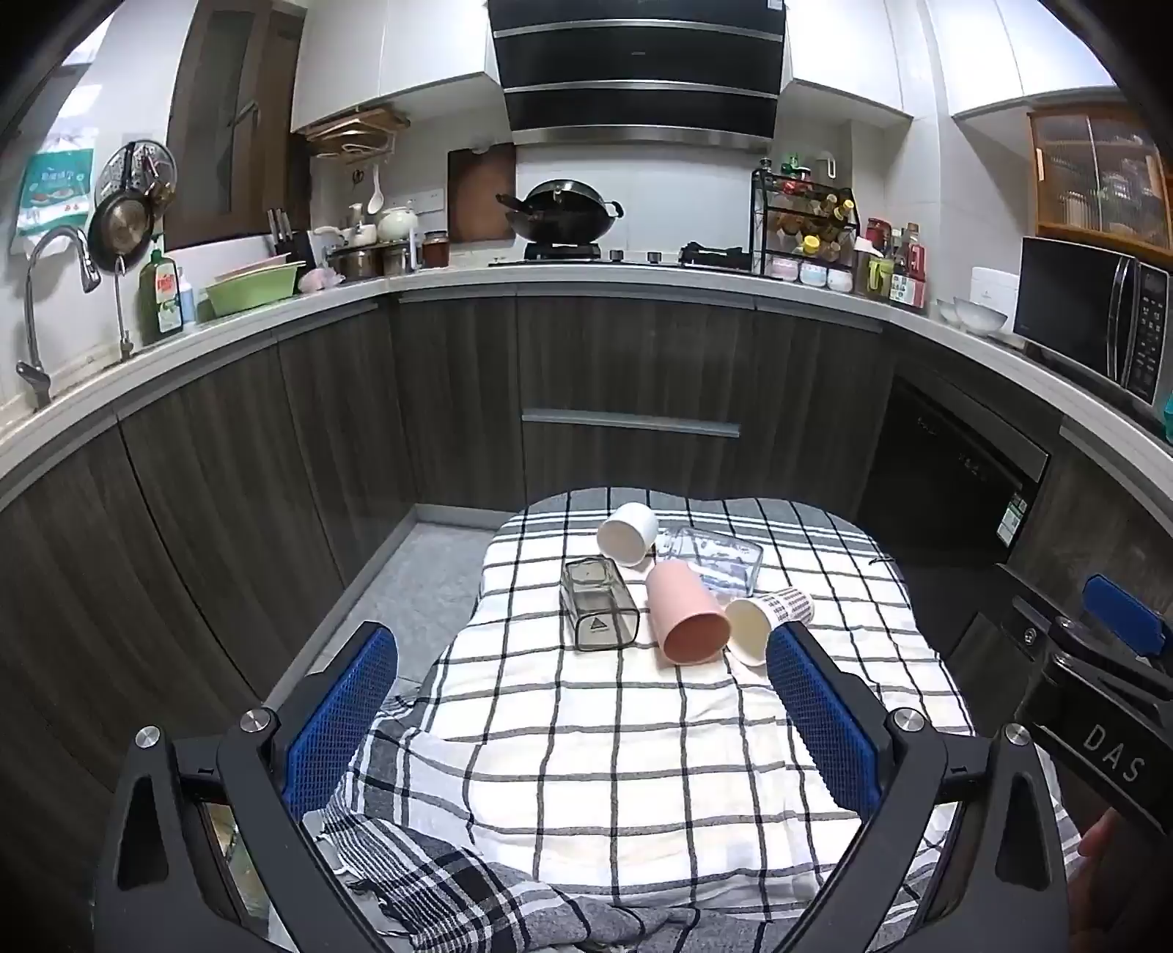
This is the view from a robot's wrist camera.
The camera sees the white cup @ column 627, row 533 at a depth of 560 millimetres.
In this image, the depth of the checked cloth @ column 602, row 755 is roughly 349 millimetres.
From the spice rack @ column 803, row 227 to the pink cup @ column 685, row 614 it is 1428 millimetres.
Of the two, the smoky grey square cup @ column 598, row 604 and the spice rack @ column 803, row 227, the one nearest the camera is the smoky grey square cup.
